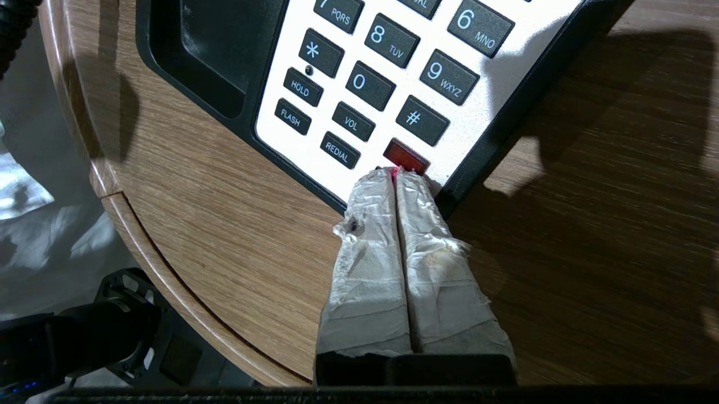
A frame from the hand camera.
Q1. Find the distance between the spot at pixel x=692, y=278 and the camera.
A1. About 11.4 cm.

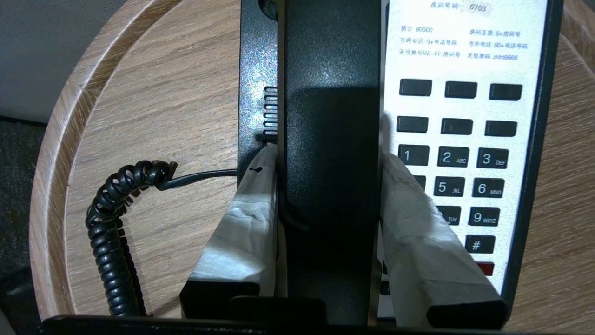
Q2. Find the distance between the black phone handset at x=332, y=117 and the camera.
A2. About 11.8 cm.

